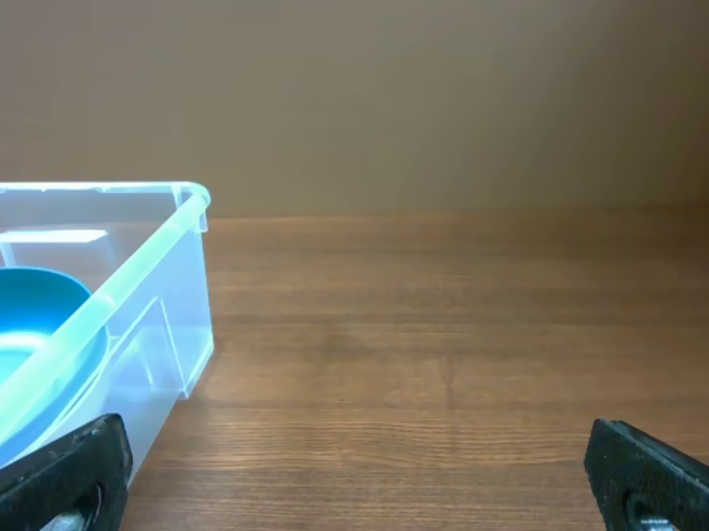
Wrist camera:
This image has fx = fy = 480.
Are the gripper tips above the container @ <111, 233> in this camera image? No.
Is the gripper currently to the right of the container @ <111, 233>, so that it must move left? Yes.
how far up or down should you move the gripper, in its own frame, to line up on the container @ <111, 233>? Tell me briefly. You'd move 2.6 in down.
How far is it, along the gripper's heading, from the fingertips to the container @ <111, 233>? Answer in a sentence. To be level with the container @ <111, 233>, the gripper must still advance 11.1 in.
